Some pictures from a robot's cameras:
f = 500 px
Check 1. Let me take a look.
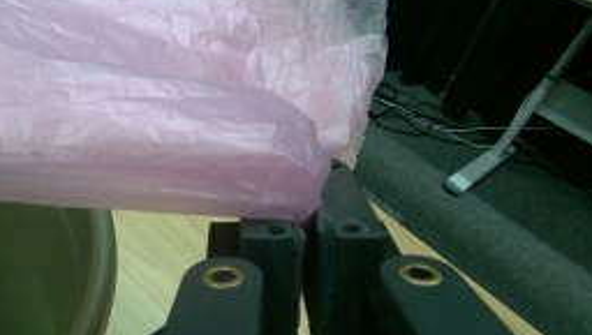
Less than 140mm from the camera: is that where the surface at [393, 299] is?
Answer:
Yes.
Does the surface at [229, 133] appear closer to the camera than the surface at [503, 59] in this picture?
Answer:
Yes.
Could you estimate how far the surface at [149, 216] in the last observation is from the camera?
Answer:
444mm.
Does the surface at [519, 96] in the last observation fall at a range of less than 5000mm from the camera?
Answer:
Yes.
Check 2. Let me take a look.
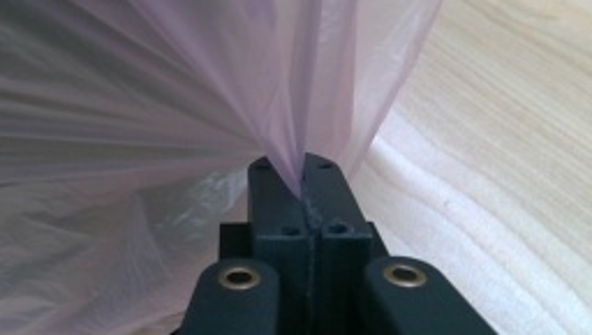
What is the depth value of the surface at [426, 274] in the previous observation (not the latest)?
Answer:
71mm.
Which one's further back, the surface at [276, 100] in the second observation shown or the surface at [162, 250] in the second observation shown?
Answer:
The surface at [162, 250] in the second observation shown.
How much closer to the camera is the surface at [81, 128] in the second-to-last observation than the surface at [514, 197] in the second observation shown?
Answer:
122mm.
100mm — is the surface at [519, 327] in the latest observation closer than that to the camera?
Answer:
No.
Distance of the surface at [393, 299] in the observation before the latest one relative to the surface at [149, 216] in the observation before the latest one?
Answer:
407mm.
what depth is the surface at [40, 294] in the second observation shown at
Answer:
169mm.
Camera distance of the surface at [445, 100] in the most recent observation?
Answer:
224mm.
